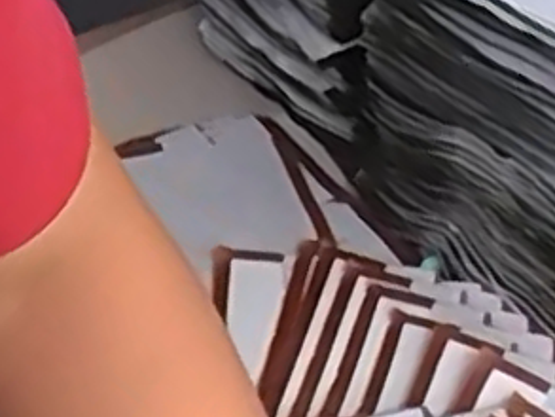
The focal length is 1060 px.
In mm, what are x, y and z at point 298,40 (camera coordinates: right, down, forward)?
(14, -111, 699)

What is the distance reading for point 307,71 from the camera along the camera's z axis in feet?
2.38

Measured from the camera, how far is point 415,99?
599mm

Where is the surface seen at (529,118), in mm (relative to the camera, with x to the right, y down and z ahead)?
(132, -47, 545)

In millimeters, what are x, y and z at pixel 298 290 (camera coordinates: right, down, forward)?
(14, 50, 654)

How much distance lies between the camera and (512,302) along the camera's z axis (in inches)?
24.60

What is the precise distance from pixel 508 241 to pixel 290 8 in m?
0.22

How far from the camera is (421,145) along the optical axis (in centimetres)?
61.8

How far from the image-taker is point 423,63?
0.59 m

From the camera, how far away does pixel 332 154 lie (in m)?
0.76

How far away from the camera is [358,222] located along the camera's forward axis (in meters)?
0.70

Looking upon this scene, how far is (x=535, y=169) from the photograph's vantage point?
0.55 metres

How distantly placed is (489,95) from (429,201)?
0.11 metres

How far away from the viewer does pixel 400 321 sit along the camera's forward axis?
2.078ft

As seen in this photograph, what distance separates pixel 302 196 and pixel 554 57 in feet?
0.80
